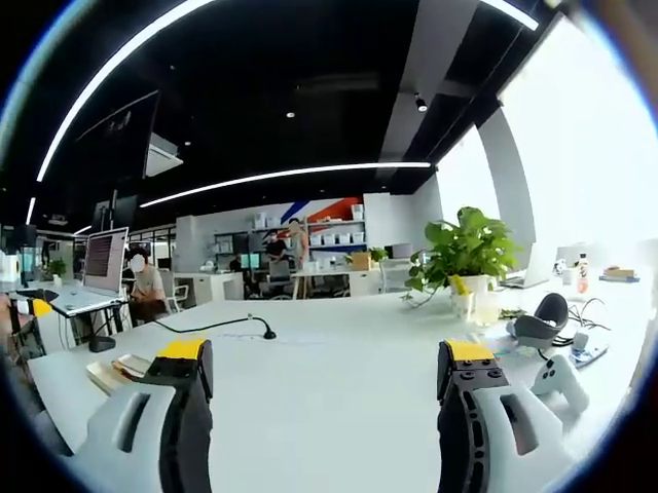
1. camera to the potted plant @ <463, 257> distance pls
Roughly 58.9 cm.
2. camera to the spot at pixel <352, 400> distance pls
Roughly 27.8 cm.
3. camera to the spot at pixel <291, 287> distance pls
Roughly 415.0 cm.
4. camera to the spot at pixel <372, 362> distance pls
Roughly 40.5 cm.
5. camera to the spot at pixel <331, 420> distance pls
Roughly 22.9 cm.
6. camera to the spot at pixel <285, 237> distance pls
Roughly 480.7 cm.
